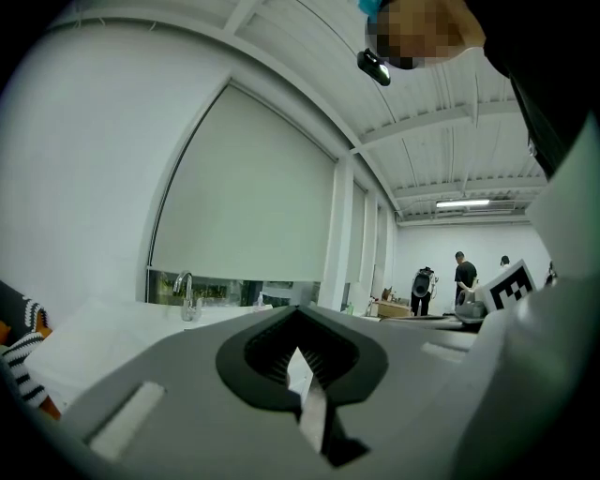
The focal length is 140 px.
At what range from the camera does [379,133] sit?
1.40 metres

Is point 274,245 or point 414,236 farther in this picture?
point 414,236

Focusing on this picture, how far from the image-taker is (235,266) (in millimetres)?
927

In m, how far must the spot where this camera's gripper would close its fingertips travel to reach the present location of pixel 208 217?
0.91

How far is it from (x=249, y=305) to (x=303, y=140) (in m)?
1.72

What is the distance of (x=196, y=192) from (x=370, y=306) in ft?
8.05

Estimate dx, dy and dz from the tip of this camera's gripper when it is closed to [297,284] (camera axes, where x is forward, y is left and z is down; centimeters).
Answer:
(175.8, -3.9, 58.9)

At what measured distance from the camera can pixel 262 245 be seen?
106.7 centimetres

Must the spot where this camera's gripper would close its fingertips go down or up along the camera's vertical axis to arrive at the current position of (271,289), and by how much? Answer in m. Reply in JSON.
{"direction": "down", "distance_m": 0.637}

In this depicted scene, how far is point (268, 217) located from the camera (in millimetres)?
1103

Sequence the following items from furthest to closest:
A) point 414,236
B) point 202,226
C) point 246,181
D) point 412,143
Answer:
1. point 414,236
2. point 412,143
3. point 246,181
4. point 202,226

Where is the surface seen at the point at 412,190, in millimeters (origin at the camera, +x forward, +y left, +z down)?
(2371, -2438, -963)

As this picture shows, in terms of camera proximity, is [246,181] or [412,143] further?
[412,143]

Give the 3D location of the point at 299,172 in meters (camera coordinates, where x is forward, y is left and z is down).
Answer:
(1.327, -0.053, -0.633)

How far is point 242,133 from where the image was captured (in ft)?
3.08

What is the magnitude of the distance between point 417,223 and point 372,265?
2.41 m

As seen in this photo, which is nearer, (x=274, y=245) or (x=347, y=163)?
(x=274, y=245)

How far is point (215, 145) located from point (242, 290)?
1230 mm

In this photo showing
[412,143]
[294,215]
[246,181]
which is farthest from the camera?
[412,143]

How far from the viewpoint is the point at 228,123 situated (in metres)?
0.86

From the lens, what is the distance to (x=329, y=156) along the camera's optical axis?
1.67m

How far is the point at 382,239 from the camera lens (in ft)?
8.97

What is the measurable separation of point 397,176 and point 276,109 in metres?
2.40

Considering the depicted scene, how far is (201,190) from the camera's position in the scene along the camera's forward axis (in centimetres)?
77.8

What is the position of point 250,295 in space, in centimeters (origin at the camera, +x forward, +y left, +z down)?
(110.2, 35.8, 48.6)

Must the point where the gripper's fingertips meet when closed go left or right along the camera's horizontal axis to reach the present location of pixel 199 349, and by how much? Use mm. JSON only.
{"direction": "left", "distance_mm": 52}

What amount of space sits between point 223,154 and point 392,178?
283.9cm
